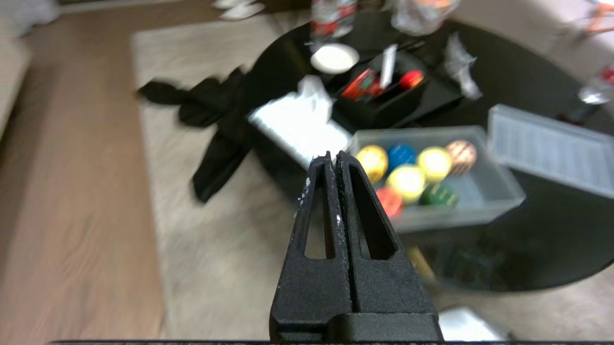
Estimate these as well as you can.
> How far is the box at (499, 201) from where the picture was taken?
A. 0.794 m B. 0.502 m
B
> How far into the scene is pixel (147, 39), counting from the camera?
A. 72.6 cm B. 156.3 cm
B
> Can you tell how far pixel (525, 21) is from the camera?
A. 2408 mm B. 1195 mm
B
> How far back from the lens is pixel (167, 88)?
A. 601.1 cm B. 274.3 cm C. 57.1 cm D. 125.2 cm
D
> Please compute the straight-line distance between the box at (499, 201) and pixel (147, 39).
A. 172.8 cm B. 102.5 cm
A
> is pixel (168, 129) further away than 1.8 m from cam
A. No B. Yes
A
